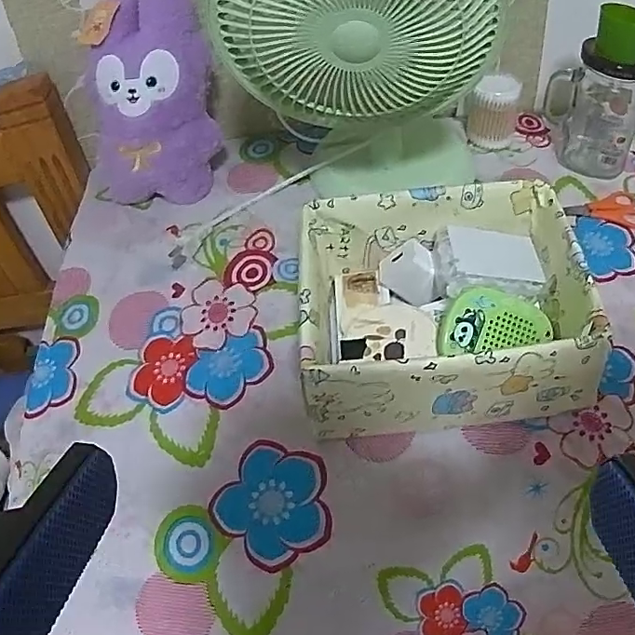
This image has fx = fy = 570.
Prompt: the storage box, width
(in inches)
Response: 7.8

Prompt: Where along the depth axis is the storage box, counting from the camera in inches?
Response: 17.8

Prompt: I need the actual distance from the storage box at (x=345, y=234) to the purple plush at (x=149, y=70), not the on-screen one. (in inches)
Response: 10.2

